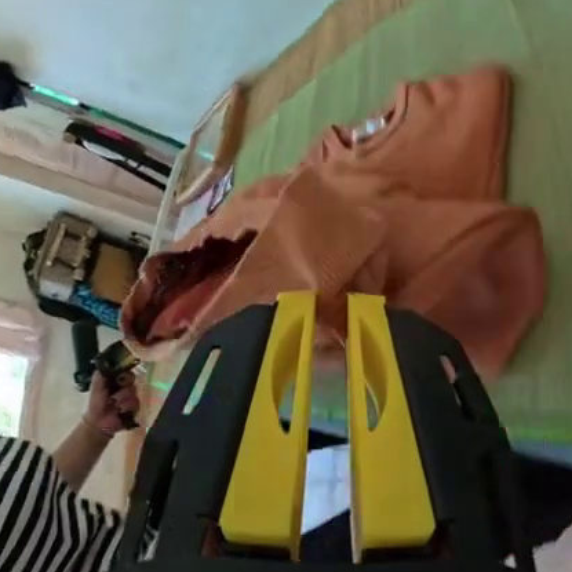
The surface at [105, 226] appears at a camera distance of 258 cm.
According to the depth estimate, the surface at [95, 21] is 99 cm from the camera.
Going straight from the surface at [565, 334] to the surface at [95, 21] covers 141 cm.
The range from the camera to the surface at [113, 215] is 241 cm.
